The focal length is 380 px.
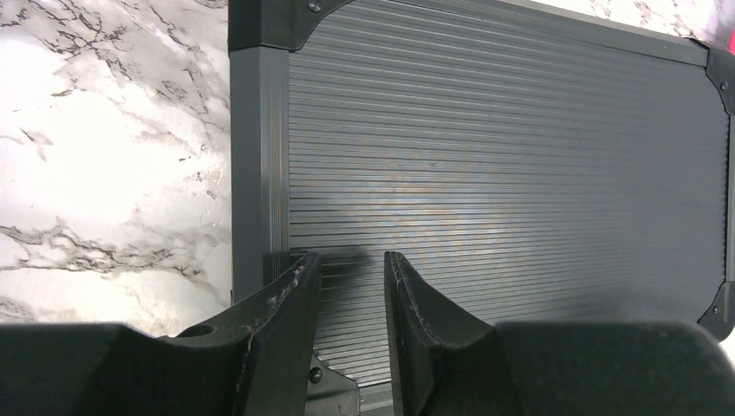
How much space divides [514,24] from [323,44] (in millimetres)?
97

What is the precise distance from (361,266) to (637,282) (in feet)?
0.569

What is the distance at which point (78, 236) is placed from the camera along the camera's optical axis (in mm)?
204

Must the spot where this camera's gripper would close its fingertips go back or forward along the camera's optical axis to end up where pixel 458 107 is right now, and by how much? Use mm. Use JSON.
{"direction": "forward", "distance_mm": 24}

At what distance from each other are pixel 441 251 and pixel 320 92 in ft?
0.289

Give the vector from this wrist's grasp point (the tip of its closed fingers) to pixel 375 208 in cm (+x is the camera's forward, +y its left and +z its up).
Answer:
(1.3, -0.9, 2.0)

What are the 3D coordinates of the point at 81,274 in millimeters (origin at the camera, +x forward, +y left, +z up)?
(205, 161, -34)

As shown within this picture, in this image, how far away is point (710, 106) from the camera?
238 millimetres

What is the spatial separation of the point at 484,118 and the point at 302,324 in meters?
0.129

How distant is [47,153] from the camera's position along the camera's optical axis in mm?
198

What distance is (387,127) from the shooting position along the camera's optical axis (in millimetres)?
162

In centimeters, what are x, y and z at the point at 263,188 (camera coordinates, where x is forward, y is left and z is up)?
(14.5, 4.2, 0.9)

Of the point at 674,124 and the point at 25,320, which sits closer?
the point at 25,320

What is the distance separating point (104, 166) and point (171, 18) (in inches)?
3.68

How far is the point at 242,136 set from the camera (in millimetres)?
149

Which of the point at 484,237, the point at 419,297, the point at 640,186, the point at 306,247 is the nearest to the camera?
the point at 419,297

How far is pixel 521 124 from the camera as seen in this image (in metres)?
0.186

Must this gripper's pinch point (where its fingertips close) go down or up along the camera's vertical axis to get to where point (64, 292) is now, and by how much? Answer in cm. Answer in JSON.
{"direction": "down", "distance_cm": 2.5}

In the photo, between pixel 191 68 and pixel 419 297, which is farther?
pixel 191 68

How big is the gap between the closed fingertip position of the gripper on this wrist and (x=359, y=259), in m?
0.012

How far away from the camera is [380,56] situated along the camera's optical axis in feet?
0.519

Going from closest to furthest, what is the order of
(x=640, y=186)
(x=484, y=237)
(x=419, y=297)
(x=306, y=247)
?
1. (x=419, y=297)
2. (x=306, y=247)
3. (x=484, y=237)
4. (x=640, y=186)

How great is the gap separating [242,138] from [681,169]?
25.8 cm

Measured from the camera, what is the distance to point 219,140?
22.7 centimetres

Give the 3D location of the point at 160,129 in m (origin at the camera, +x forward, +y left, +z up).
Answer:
(0.216, 0.122, 0.048)

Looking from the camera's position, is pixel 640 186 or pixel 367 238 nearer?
pixel 367 238

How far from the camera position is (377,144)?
6.32 inches
